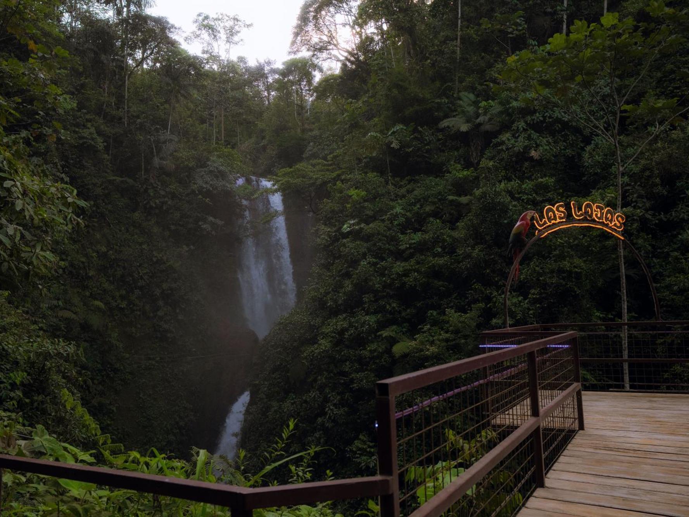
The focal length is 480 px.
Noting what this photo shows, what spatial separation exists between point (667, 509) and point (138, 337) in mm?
19216

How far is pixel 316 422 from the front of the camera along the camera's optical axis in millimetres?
13179

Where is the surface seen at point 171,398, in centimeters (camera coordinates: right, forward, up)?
(-675, 1862, -546)

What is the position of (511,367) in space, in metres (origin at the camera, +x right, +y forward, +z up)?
(1.45, 4.12, -0.94)

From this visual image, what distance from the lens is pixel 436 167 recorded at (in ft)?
59.6

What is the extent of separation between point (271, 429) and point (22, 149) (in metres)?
11.5

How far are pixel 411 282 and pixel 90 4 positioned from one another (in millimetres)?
18574

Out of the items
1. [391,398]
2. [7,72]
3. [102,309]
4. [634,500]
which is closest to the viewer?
[391,398]

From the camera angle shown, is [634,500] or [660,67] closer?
[634,500]

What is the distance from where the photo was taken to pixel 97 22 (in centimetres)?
2025

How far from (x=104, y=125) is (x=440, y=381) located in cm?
2222

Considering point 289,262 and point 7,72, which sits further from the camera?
point 289,262

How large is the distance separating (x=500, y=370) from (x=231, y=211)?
21.2 meters

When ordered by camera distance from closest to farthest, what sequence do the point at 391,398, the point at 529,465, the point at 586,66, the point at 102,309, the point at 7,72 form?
the point at 391,398 < the point at 529,465 < the point at 7,72 < the point at 586,66 < the point at 102,309

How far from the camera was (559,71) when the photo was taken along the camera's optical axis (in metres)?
10.0

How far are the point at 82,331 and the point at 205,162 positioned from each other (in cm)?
960

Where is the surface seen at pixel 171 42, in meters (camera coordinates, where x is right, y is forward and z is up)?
(-8.10, 22.34, 10.13)

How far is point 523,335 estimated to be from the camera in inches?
237

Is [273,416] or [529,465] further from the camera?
[273,416]

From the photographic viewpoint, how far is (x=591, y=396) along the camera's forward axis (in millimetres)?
6779

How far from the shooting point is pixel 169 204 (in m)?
21.7

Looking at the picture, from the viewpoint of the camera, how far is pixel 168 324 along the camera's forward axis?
20.3 meters

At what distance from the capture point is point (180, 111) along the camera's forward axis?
2389 cm
